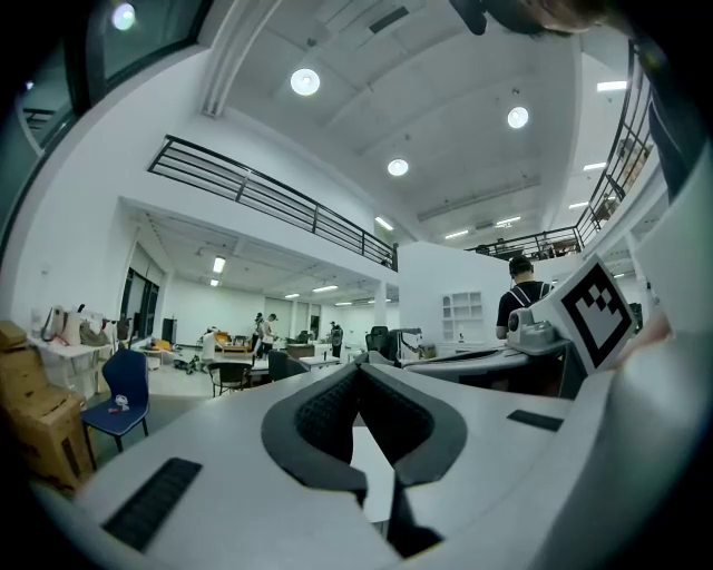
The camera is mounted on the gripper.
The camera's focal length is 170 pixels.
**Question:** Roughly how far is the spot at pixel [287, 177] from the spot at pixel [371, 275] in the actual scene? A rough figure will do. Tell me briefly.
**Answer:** Around 3.3 m, point to point.

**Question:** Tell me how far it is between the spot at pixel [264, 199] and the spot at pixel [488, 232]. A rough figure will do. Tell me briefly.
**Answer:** 10.0 m

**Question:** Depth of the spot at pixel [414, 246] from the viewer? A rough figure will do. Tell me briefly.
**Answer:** Roughly 5.5 m from the viewpoint.

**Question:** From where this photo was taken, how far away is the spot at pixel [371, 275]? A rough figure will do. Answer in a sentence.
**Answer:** Its depth is about 4.7 m.

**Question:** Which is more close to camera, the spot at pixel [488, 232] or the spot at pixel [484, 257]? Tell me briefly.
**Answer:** The spot at pixel [484, 257], by the look of it.

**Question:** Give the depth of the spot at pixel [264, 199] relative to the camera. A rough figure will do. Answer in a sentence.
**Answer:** It's 2.9 m away.

